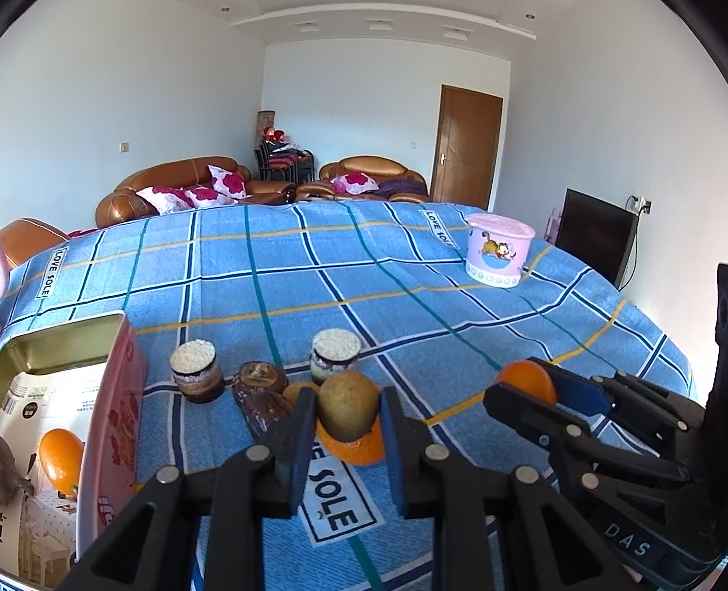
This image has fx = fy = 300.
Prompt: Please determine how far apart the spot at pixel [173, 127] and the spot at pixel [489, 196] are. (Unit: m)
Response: 4.14

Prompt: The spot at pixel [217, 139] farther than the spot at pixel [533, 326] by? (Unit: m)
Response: 2.69

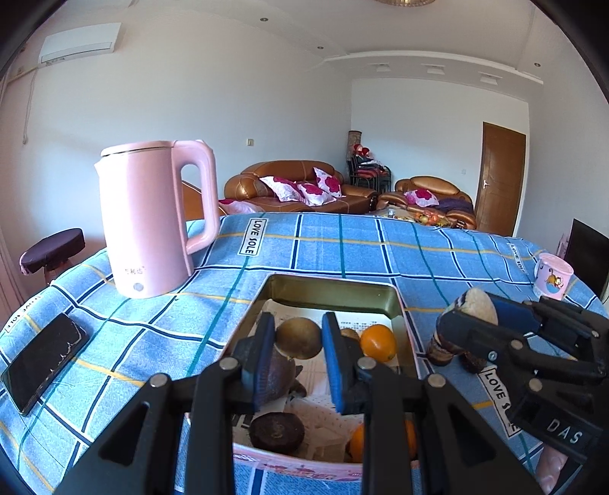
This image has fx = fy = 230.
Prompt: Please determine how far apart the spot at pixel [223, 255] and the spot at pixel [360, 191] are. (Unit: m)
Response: 3.36

